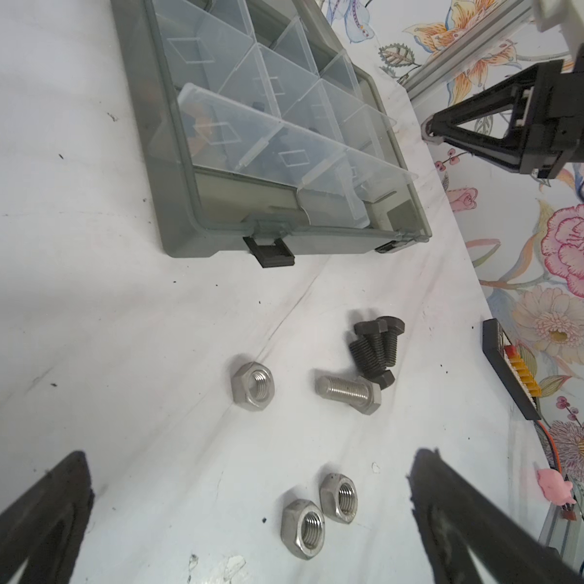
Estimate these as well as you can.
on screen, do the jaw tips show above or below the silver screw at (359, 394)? below
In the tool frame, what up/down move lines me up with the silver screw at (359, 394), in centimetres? down by 9.0 cm
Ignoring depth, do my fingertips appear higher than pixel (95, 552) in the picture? yes
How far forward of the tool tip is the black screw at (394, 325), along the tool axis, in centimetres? 18.5 cm
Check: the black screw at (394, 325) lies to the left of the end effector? no
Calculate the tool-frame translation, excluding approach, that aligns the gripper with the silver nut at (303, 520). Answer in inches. right by 1.2 in; down by 4.5 in
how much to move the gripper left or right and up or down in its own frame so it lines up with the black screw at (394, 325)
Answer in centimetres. right by 13.1 cm; down by 7.5 cm
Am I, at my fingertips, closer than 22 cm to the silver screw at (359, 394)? yes
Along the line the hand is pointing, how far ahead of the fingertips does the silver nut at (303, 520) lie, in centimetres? 5.2 cm
